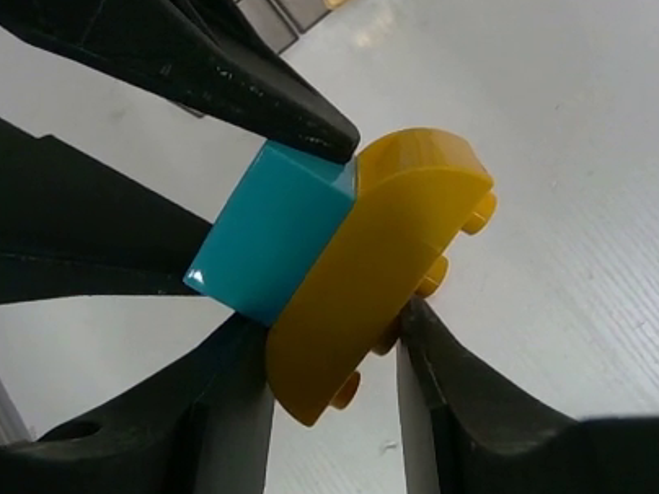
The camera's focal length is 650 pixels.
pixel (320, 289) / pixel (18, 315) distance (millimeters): 352
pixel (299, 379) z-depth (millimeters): 132
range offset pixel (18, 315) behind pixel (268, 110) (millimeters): 305
